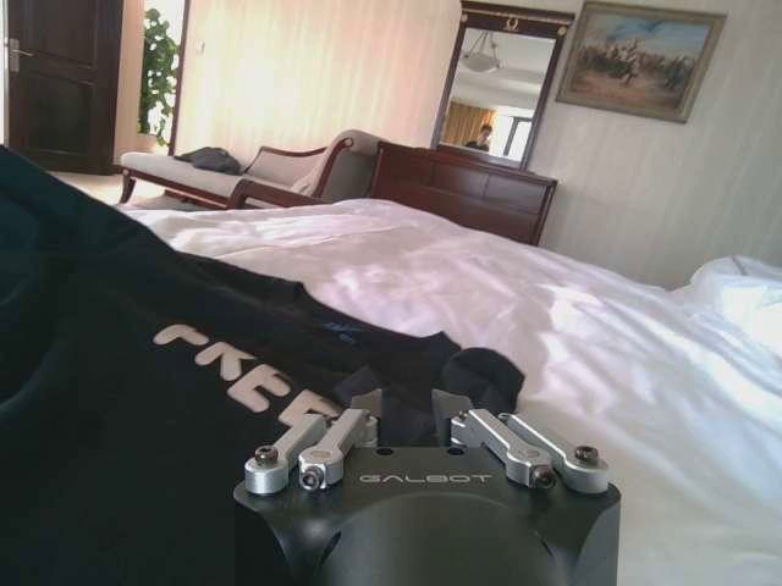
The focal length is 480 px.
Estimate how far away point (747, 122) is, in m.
2.831
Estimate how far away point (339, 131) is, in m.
3.710
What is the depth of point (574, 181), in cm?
321.9
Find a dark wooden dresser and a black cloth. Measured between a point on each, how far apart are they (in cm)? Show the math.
Dark wooden dresser: at (490, 198), depth ≈ 297.2 cm
Black cloth: at (210, 158), depth ≈ 357.6 cm
Gap in the image plane ≈ 201.1 cm
Depth gap = 357.6 - 297.2 = 60.4 cm
Distance = sqrt(gap in the image plane^2 + depth gap^2) = sqrt(201.1^2 + 60.4^2) = 210.0 cm
